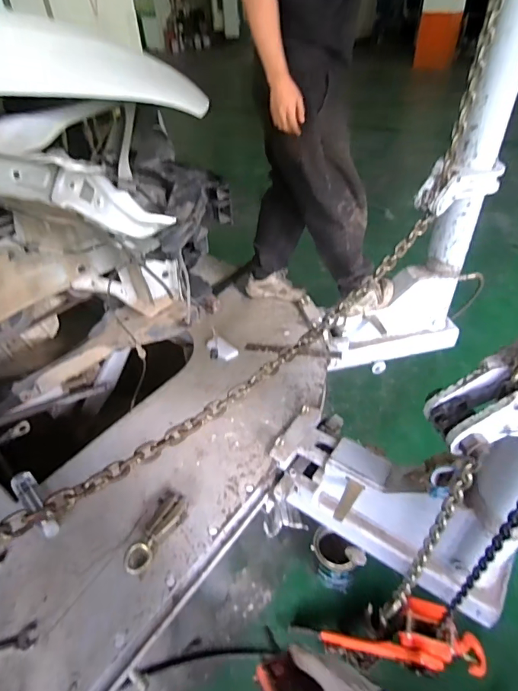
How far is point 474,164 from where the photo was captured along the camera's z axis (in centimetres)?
134.9

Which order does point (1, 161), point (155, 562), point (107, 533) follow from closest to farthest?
point (1, 161) → point (155, 562) → point (107, 533)

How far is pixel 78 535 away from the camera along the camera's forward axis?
3.685 ft

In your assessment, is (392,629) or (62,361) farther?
(392,629)

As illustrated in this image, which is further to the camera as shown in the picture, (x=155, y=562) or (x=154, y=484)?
(x=154, y=484)

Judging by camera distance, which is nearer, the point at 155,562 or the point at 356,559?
the point at 155,562

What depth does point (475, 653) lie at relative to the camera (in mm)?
1248

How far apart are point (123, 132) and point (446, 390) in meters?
0.842

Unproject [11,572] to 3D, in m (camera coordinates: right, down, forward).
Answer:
(-0.594, 0.544, 1.034)

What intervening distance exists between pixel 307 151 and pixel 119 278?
2.228ft

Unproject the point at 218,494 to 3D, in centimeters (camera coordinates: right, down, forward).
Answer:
(-11.0, 40.3, 116.1)

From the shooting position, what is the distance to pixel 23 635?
943mm

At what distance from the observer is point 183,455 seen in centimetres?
125.4

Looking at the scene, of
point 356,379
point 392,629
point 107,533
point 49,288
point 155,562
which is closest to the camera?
point 49,288

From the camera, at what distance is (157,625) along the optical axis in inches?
40.42

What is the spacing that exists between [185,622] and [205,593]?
0.335ft

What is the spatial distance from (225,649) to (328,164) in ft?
5.142

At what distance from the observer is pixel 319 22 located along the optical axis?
110.3cm

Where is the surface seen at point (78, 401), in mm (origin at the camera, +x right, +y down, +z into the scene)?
(-772, 238, 1833)

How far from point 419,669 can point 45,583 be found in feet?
3.317

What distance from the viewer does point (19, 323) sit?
3.288 ft

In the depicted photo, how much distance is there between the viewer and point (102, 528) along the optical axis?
3.749 ft

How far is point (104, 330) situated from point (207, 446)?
1.502 ft
